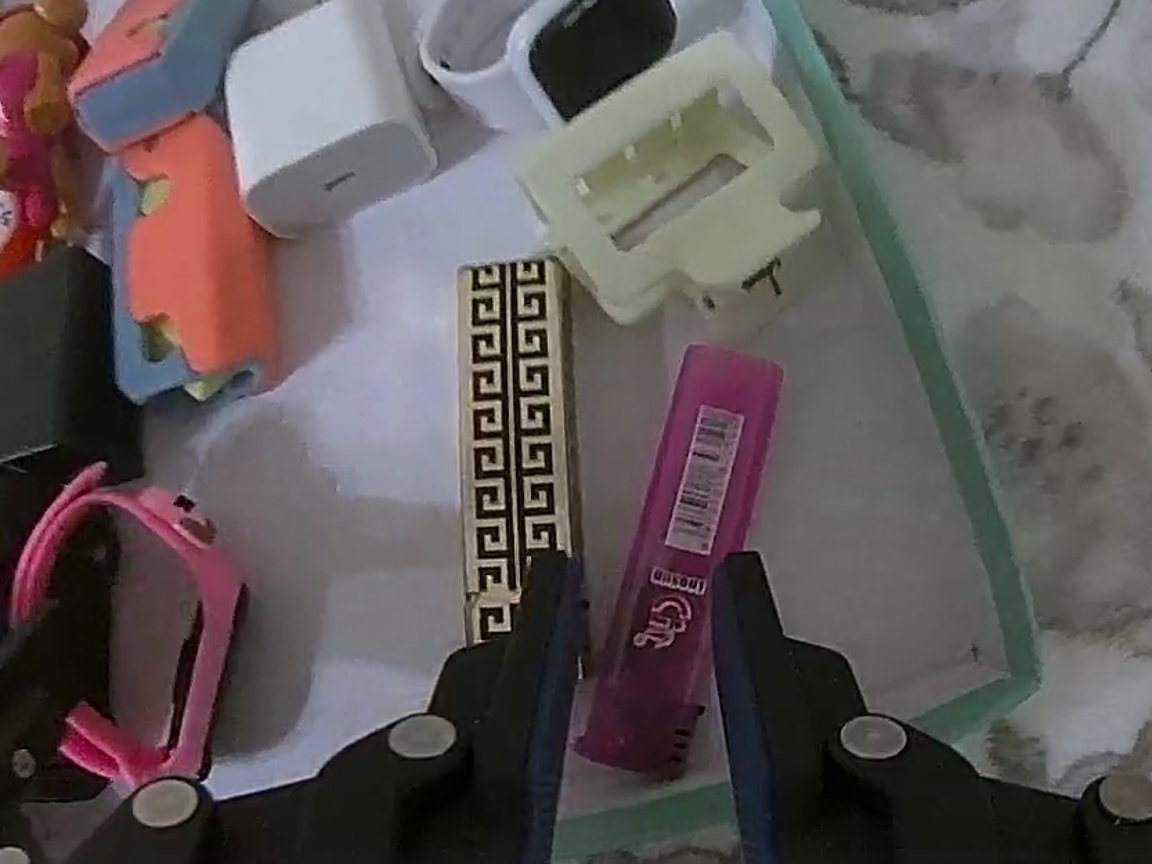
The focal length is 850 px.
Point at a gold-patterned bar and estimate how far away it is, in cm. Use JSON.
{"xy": [520, 432], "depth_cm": 15.3}
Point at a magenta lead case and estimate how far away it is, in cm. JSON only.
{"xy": [683, 556], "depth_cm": 14.8}
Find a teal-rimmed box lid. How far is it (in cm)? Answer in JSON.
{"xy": [912, 335], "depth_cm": 14.7}
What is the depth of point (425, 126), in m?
0.177
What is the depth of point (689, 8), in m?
0.198
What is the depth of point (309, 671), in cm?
15.9
